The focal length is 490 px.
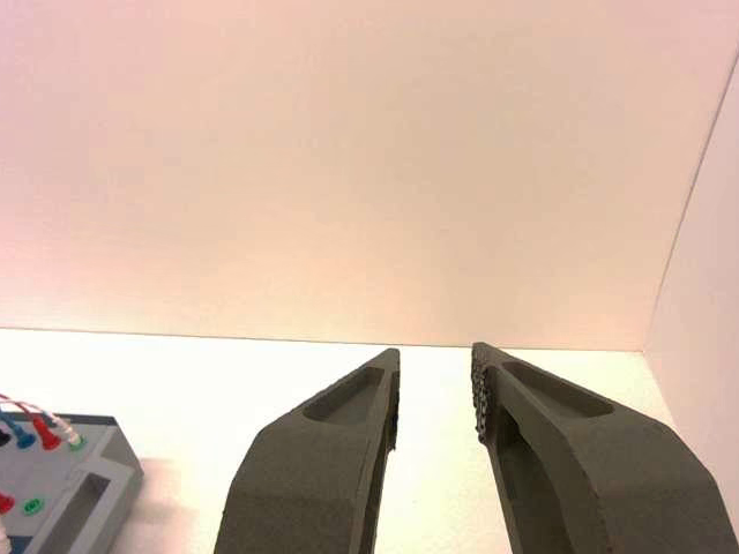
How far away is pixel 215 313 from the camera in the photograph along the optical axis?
660 mm

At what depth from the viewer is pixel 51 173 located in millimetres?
579

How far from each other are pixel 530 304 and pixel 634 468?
0.540 meters

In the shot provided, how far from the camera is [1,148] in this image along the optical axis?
1.870 ft

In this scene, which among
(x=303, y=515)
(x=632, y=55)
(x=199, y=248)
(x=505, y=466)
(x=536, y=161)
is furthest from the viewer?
(x=199, y=248)

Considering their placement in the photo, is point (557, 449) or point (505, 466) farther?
point (505, 466)

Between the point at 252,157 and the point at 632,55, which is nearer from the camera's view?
the point at 632,55

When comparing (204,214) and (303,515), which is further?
(204,214)

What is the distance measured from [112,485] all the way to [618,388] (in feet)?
1.710

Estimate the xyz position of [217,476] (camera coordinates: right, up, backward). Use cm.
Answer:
(-15.2, -20.1, -50.9)

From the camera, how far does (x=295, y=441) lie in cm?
8.2

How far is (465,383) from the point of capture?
0.580 meters

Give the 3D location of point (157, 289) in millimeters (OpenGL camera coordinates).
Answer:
(-268, -15, -650)

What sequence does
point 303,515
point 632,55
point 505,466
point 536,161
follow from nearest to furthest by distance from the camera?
1. point 303,515
2. point 505,466
3. point 632,55
4. point 536,161

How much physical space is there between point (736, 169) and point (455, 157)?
26.0cm

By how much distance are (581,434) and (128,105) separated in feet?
1.846

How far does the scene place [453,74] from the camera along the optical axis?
0.462 m

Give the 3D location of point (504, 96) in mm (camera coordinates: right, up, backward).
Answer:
(131, 175, -465)

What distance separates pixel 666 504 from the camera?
2.63 inches

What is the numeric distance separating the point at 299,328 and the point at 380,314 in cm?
11.1

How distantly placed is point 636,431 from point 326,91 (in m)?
0.467

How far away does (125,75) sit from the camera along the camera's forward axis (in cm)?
50.7

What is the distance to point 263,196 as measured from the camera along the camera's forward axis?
0.557m
